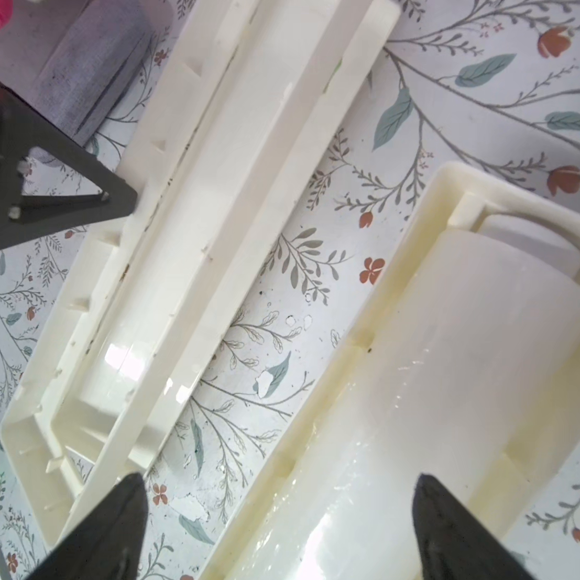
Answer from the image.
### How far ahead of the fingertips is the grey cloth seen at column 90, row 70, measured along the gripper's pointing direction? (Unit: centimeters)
27.8

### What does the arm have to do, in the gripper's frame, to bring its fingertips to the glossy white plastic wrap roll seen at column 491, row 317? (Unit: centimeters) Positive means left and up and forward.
-7.6, +2.4, +5.0

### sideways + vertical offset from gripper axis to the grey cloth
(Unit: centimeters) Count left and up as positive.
+16.1, +11.4

